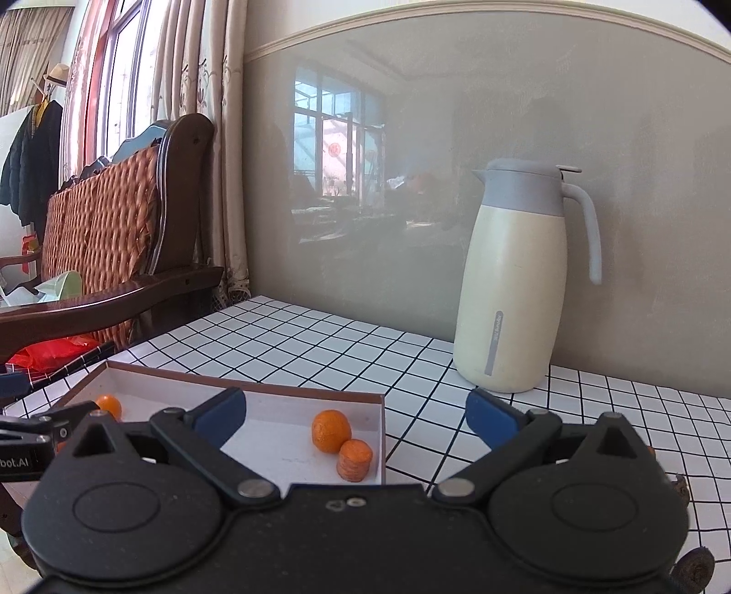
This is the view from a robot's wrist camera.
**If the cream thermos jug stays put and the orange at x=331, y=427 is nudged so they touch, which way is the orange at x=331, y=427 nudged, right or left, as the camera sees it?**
right

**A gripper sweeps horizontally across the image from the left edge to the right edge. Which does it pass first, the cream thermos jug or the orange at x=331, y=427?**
the orange

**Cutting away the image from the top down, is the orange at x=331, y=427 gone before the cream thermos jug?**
no

